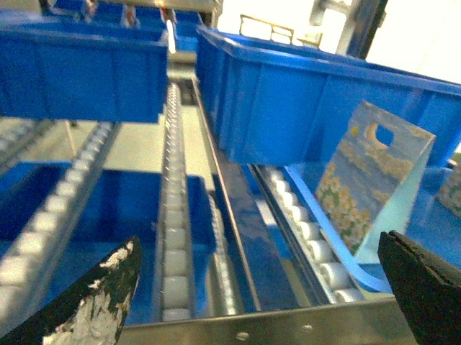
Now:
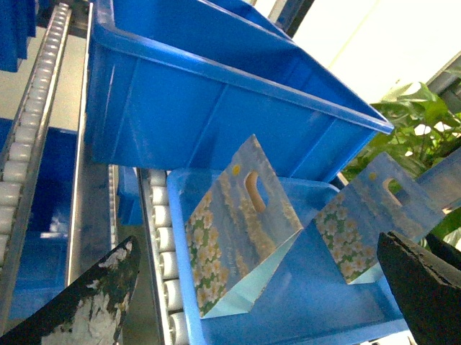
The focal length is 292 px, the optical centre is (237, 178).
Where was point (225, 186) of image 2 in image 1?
[346, 149]
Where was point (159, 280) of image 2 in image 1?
[302, 243]
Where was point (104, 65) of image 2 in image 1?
[238, 77]
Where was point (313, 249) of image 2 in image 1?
[445, 221]
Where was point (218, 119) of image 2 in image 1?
[325, 109]
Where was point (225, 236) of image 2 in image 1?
[357, 186]
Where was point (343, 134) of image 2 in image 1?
[445, 110]
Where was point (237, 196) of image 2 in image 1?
[361, 148]
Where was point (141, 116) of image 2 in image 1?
[265, 114]
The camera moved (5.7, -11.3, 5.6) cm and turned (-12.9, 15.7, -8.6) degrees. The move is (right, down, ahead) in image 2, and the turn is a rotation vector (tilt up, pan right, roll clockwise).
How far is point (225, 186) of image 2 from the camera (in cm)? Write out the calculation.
Same point in image 1: (346, 149)
Lens distortion: small
Corrected for the turn = (346, 149) rotated by (12.9, -15.7, 8.6) degrees = (272, 95)
Parallax in y = 95 - 186 = -91 px
Pixels from centre = 95 - 178 = -83 px
Depth = (focal length · move down - pixels from centre · move ahead) / parallax = (292 · (-11.3) - (-83) · 5.6) / (-91) = (-3299.6 - (-464.8)) / (-91) = -2834.8 / (-91) = 31.2 cm
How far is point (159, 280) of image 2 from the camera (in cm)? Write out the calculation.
Same point in image 1: (302, 243)
Lens distortion: small
Corrected for the turn = (302, 243) rotated by (12.9, -15.7, 8.6) degrees = (215, 178)
Parallax in y = 178 - 280 = -102 px
Pixels from centre = 178 - 178 = 0 px
Depth = (focal length · move down - pixels from centre · move ahead) / parallax = (292 · (-11.3) - 0 · 5.6) / (-102) = (-3299.6 - 0) / (-102) = -3299.6 / (-102) = 32.3 cm
